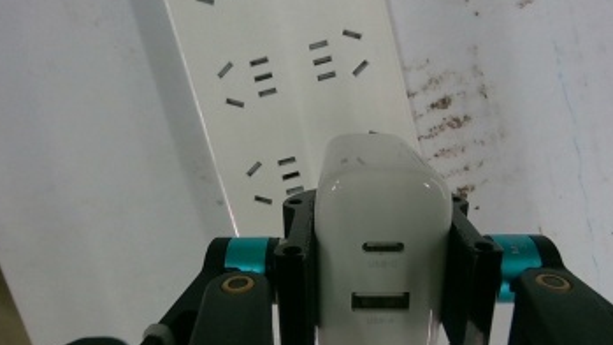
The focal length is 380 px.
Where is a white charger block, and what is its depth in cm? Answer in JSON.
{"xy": [383, 259], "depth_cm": 8.5}
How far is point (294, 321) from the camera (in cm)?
8.0
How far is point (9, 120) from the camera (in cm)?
18.7
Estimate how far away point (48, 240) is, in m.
0.195
